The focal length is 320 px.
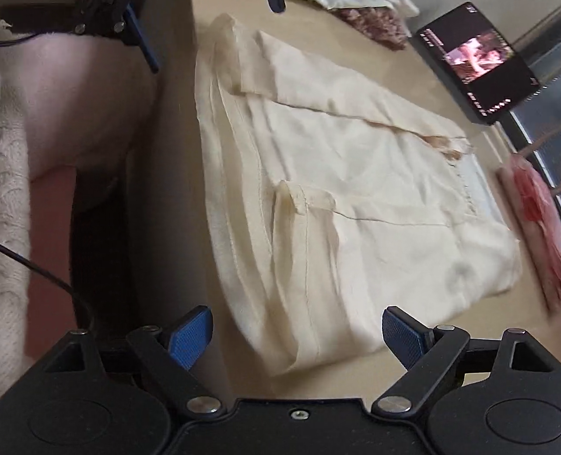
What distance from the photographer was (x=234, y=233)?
16.5 cm

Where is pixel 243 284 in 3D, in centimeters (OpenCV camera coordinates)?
(-1.8, 2.7, 15.2)

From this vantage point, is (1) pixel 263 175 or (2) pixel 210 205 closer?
(2) pixel 210 205

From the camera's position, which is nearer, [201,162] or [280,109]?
[201,162]

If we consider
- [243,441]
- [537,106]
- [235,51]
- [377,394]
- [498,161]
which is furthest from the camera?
[537,106]

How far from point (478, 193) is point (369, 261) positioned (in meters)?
0.27

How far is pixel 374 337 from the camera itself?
0.554ft

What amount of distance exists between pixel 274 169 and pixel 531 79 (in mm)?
737

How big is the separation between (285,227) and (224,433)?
0.442 ft

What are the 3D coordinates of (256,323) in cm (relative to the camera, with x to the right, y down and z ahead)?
(-1.1, 4.4, 14.6)

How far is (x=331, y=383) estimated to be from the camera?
153 mm

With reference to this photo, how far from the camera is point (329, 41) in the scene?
340mm

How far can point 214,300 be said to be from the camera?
6.40 inches

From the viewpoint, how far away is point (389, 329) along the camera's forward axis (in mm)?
112

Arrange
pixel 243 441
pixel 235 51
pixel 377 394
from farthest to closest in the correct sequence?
1. pixel 235 51
2. pixel 377 394
3. pixel 243 441

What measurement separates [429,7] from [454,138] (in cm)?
52.9

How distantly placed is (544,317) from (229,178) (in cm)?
51.4

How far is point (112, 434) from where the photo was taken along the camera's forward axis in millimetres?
42

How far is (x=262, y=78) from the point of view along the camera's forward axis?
230mm

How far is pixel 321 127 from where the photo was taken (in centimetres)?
24.4

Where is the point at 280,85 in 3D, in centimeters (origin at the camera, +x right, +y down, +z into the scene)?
(-0.1, -11.1, 23.7)

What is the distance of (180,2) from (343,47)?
20.4 cm

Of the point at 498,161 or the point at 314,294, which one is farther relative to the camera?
the point at 498,161
